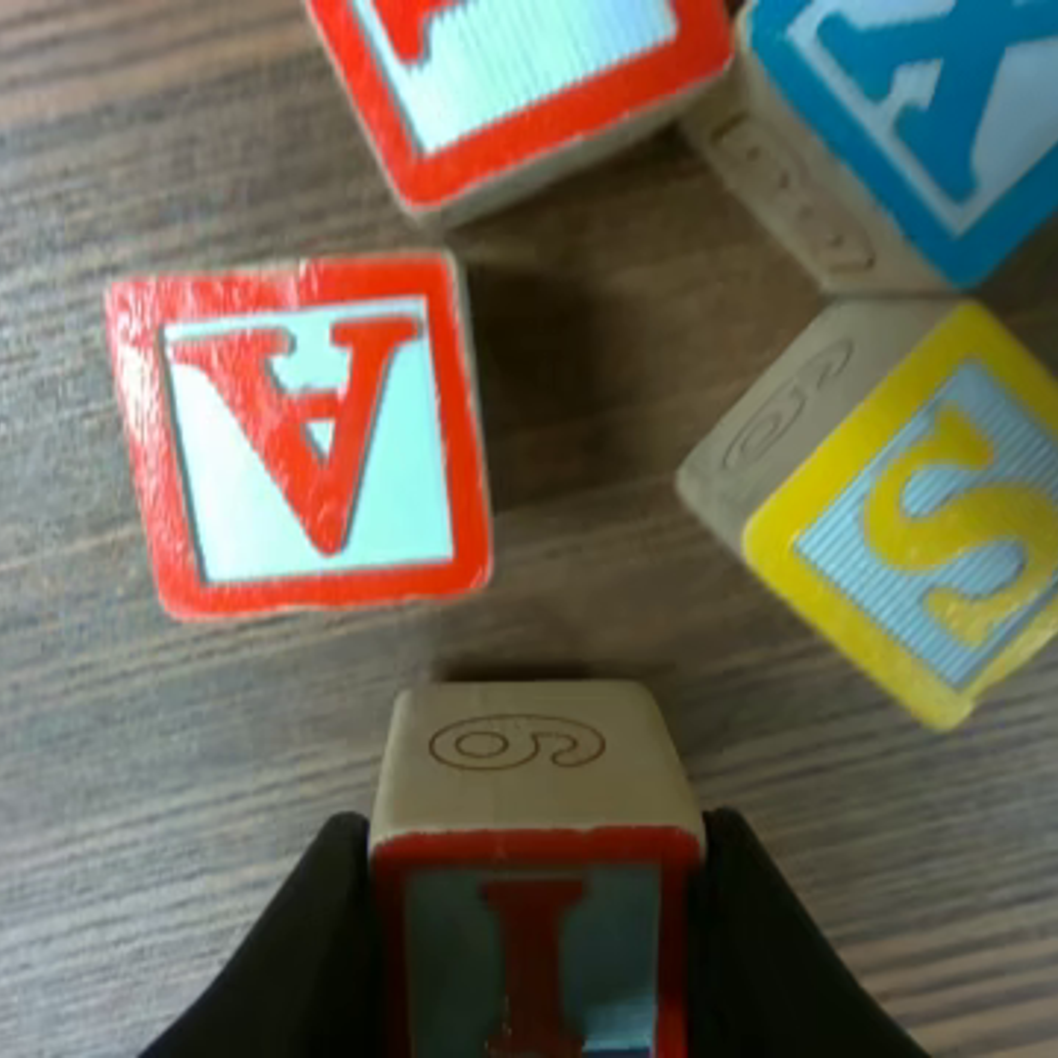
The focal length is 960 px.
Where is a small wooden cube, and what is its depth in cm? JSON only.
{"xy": [539, 824], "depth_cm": 8.2}
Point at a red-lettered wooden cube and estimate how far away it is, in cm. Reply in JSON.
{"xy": [295, 386], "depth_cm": 8.0}
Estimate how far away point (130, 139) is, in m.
0.10
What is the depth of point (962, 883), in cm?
13.0
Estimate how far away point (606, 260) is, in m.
0.11
